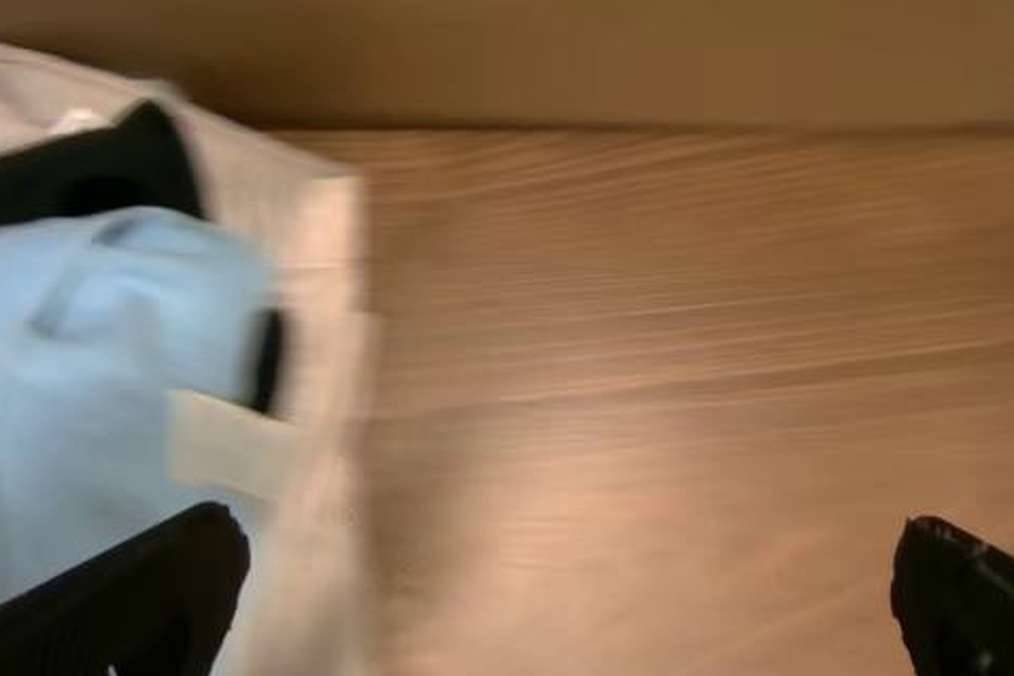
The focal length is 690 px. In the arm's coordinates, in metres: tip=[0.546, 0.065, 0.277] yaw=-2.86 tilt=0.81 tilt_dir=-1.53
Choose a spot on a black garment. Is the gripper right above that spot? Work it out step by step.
Black garment: pixel (107, 169)
Going straight down, the gripper lands at: (431, 531)
Offset right in the image ≈ -0.126 m
Offset up in the image ≈ 0.116 m
Image right, in the arm's axes = (cos(yaw), sin(yaw)) = (cos(-2.86), sin(-2.86)) = (-0.961, -0.278)
Image up, in the arm's axes = (-sin(yaw), cos(yaw)) = (0.278, -0.961)
Move = offset right * image right + offset up * image up = -0.126 * (-0.961, -0.278) + 0.116 * (0.278, -0.961) = (0.153, -0.076) m
New position = tip + move = (0.546, 0.065) + (0.153, -0.076) = (0.699, -0.011) m
Distance to move = sqrt(0.153^2 + (-0.076)^2) = 0.171 m
Lined up (within 0.02 m)? 0.171 >= 0.02, so no
